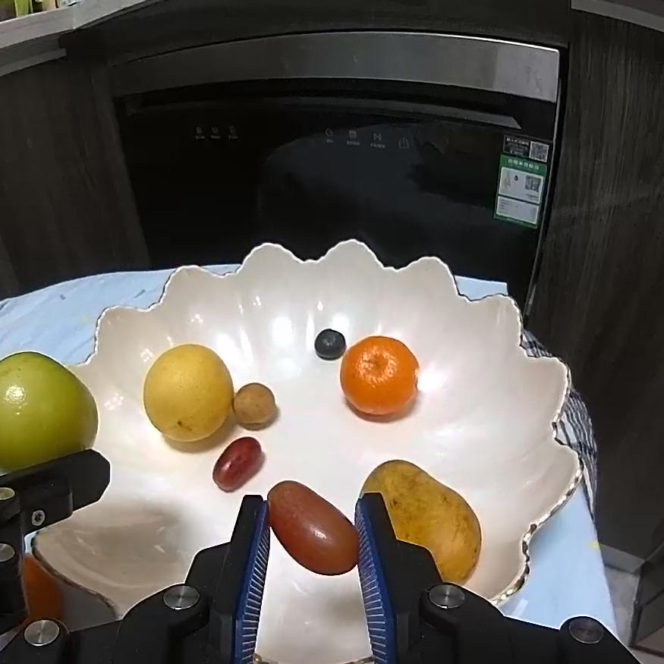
1. In a depth map coloured red for near and blue for far, would the blueberry located at (328, 343) be redder than the red oblong fruit located at (313, 527)?
no
2. To push the green-and-white sticker located at (522, 184) closer to the small brown fruit located at (255, 404), which way in the camera image should the gripper shove it, right or left?
left
3. If the small red fruit located at (237, 463) were turned to face the mango located at (429, 520), would it be facing to the right or left in the photo?
right
4. With only the camera's flash as light, would the mango located at (429, 520) receive more flash light than the blueberry located at (328, 343)?
yes
5. Sliding the green-and-white sticker located at (522, 184) straight sideways in the image until it meets the small red fruit located at (237, 463), which direction would it travel: left or right?
left
6. If a fog effect that thickens with distance were added to this image, which of the tangerine located at (378, 376) or the red oblong fruit located at (313, 527) would look more washed out?
the tangerine
